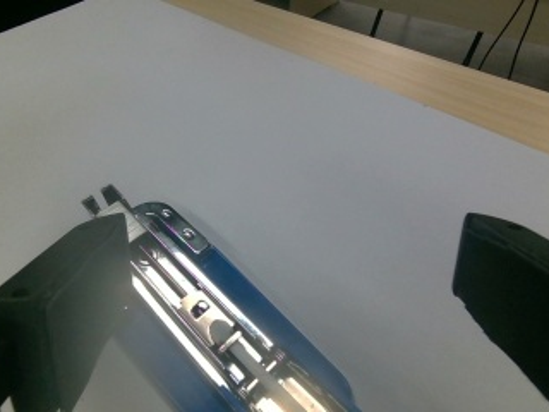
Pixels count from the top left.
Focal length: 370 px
**Question:** Note to self: check how much farther point (x=199, y=316) is from the camera than point (x=66, y=328).
[A] 0.04 metres [B] 0.07 metres
**Answer:** B

**Question:** I'm trying to tell which is farther from the camera, point (x=440, y=318) or point (x=208, y=177).
[A] point (x=440, y=318) [B] point (x=208, y=177)
**Answer:** B

**Question:** Camera-wise, point (x=198, y=163) or point (x=489, y=248), which is closer?
[A] point (x=198, y=163) [B] point (x=489, y=248)
**Answer:** B

